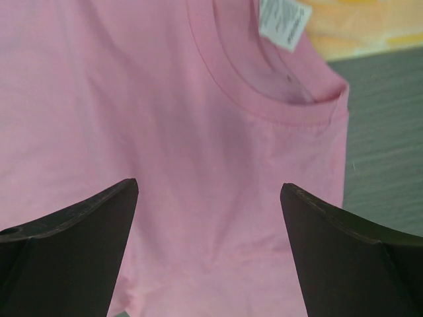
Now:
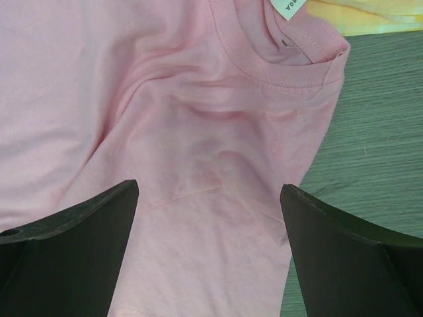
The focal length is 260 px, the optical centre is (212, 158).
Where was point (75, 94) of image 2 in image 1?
[71, 140]
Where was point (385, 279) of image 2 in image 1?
on the gripper
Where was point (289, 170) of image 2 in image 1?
hidden
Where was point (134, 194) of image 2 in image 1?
on the gripper
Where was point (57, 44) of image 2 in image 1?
[48, 95]
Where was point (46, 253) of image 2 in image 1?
on the gripper
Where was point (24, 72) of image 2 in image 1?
[19, 124]
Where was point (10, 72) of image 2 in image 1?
[4, 126]
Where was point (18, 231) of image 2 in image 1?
on the gripper
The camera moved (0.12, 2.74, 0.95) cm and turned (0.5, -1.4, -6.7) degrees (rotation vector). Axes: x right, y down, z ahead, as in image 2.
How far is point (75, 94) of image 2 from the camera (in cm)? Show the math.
Match in image 1: (71, 140)
Lens distortion: small
Corrected for the turn = (71, 140) rotated by (-0.5, 1.4, 6.7) degrees = (82, 127)
Disparity in y = 127 - 94 = 33 px
Pixels from centre = 127 - 158 = -31 px
Depth = (focal length * move down - pixels from centre * move ahead) / disparity = (260 * 2.74 - (-31) * 0.95) / 33 = (712.4 - (-29.45)) / 33 = 741.85 / 33 = 22.5 cm
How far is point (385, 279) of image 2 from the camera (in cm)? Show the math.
Match in image 1: it moves with the camera, so can't triangulate
Depth by eye ≈ 6.0 cm
